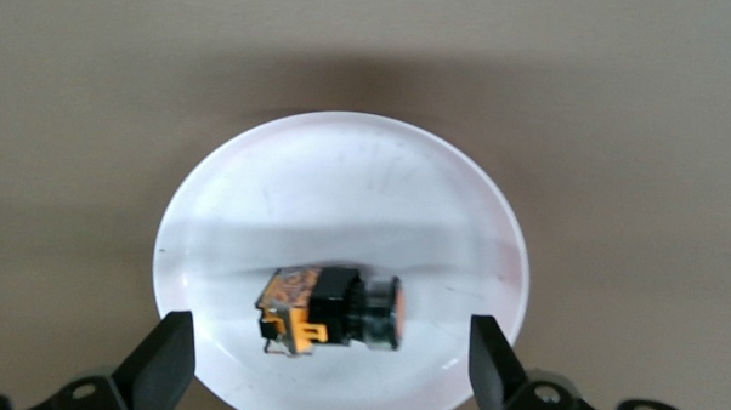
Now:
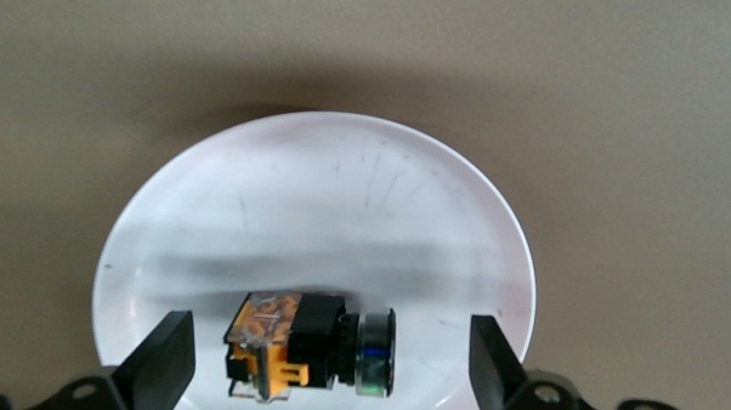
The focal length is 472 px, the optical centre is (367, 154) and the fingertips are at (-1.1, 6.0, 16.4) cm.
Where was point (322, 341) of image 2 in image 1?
[336, 305]
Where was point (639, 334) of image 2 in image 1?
[634, 295]
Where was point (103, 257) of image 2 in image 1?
[157, 243]
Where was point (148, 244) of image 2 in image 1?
[193, 230]
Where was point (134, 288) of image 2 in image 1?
[185, 266]
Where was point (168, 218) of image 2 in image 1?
[206, 209]
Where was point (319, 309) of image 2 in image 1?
[335, 280]
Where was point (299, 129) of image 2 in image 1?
[305, 127]
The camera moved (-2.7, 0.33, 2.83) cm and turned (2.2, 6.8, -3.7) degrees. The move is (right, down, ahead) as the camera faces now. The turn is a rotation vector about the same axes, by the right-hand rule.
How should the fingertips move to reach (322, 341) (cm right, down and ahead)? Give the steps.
Same point in image 1: (336, 305)
Lens distortion: small
With the camera's turn undone = (336, 305) rotated by (-2.2, -6.8, 3.7) degrees = (268, 324)
Disparity in x = 268 - 322 = -54 px
Pixels from centre = 268 - 367 = -99 px
Depth = (focal length · move right - pixels from centre · move ahead) / disparity = (472 · (-2.7) - (-99) · 2.83) / (-54) = (-1274.4 - (-280.17)) / (-54) = -994.23 / (-54) = 18.4 cm
Right of the camera = (x - centre x) · depth / focal length = (322 - 367) · 18.4 / 472 = -1.8 cm
Down from the camera = (y - centre y) · depth / focal length = (341 - 154) · 18.4 / 472 = 7.3 cm
From the fingertips = (right, down, depth) - fingertips = (-1.8, 7.3, 18.4) - (-1.1, 6.0, 16.4) = (-0.7, 1.3, 2.0) cm
Is that point where the fingertips would close? no
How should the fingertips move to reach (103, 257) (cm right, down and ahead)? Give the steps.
Same point in image 1: (157, 243)
Lens distortion: small
With the camera's turn undone = (157, 243) rotated by (-2.2, -6.8, 3.7) degrees = (77, 252)
Disparity in x = 77 - 103 = -26 px
Pixels from centre = 77 - 367 = -290 px
Depth = (focal length · move right - pixels from centre · move ahead) / disparity = (472 · (-2.7) - (-290) · 2.83) / (-26) = (-1274.4 - (-820.7)) / (-26) = -453.7 / (-26) = 17.4 cm
Right of the camera = (x - centre x) · depth / focal length = (103 - 367) · 17.4 / 472 = -9.7 cm
Down from the camera = (y - centre y) · depth / focal length = (257 - 154) · 17.4 / 472 = 3.8 cm
From the fingertips = (right, down, depth) - fingertips = (-9.7, 3.8, 17.4) - (-1.1, 6.0, 16.4) = (-8.6, -2.2, 1.0) cm
Is that point where the fingertips would close? no
